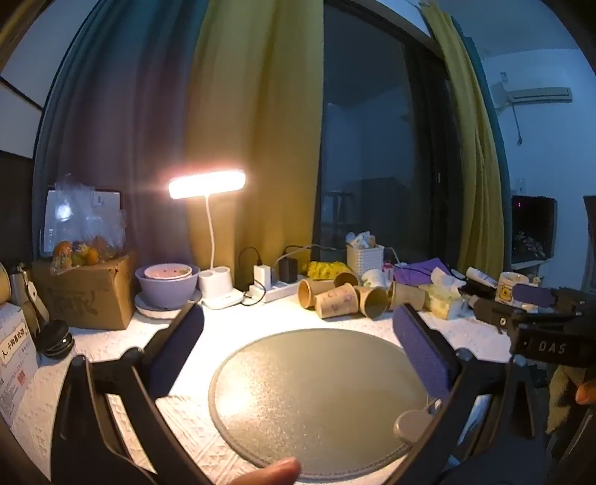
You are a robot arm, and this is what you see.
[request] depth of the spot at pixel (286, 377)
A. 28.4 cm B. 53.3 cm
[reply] A.
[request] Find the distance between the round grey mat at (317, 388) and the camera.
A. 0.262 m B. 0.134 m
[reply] A.
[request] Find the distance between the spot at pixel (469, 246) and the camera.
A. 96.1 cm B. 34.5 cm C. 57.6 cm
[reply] A.
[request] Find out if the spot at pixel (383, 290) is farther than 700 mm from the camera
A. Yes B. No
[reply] B.
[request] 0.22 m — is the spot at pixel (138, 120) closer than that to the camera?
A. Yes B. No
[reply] B.
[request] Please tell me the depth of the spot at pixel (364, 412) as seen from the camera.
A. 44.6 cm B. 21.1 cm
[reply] B.
